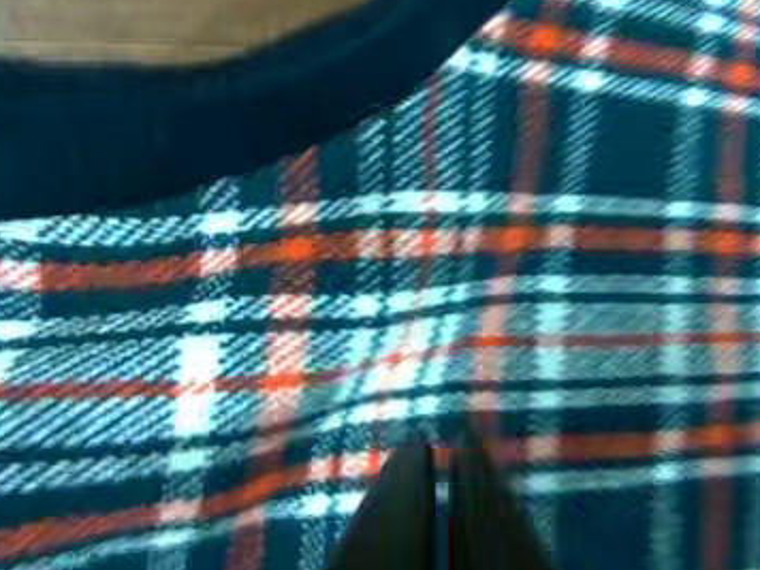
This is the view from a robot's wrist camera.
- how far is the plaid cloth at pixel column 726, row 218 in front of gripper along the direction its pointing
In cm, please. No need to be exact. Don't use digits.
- six centimetres
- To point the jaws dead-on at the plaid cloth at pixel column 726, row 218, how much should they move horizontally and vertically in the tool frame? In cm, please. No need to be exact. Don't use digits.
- right by six centimetres and up by one centimetre
